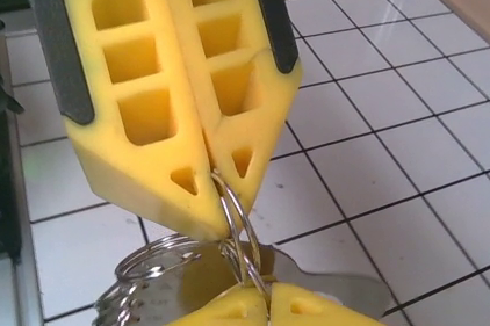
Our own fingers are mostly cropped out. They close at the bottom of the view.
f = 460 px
Operator: how far from the flat silvery key at (249, 268) are the gripper tips right now
(in inches)
Robot: Around 0.4 inches.
